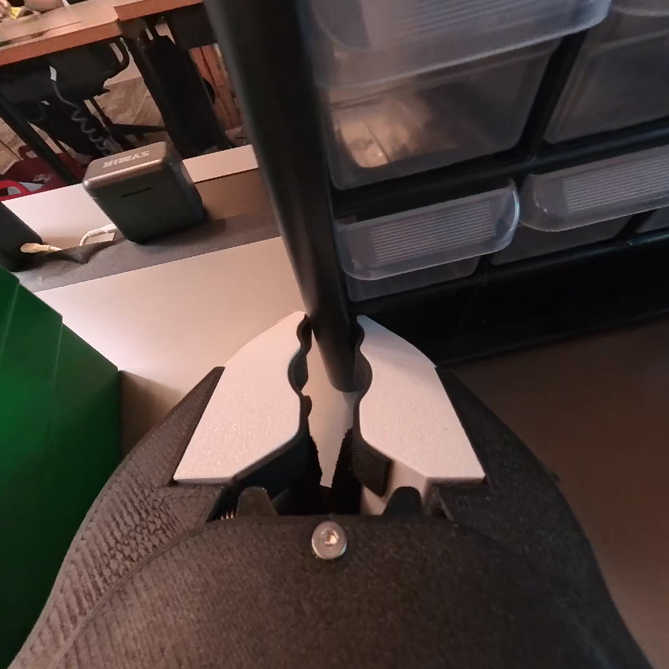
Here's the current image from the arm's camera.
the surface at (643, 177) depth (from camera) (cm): 8.6
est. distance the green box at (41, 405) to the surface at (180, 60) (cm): 192.8
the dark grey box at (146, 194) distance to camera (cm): 25.0
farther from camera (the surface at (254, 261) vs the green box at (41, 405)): surface at (254, 261)
